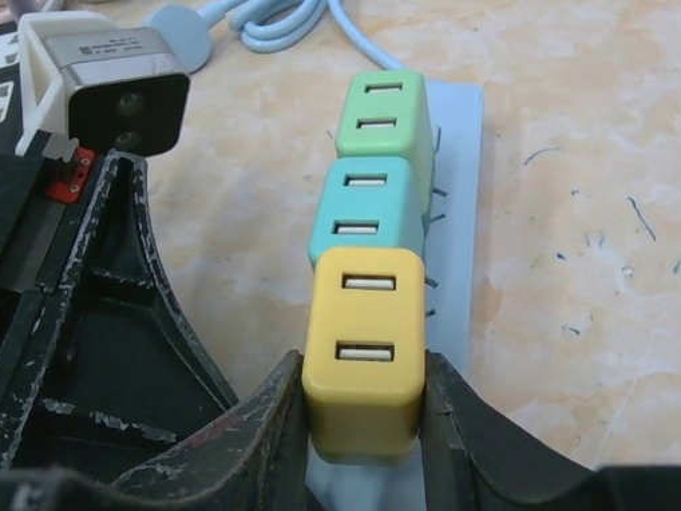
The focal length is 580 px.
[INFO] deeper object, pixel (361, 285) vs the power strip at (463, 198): the power strip at (463, 198)
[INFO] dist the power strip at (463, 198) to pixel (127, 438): 141 mm
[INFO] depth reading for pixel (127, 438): 137 mm
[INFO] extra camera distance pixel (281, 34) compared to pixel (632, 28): 45 mm
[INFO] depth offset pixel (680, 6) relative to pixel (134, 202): 140 mm
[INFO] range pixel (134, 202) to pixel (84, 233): 19 mm
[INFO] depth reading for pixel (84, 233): 152 mm
